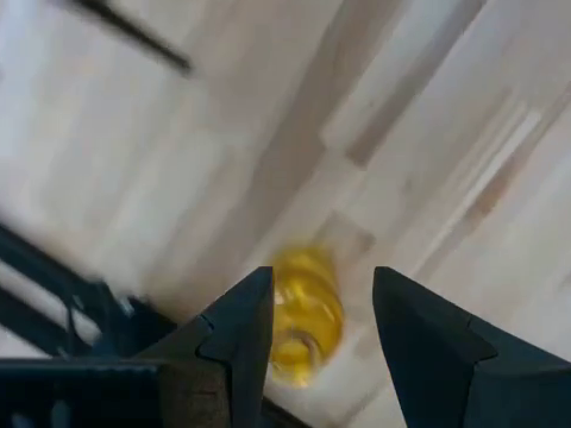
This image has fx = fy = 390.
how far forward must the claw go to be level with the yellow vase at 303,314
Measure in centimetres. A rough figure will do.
about 13 centimetres
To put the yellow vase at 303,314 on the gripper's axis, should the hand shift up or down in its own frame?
down
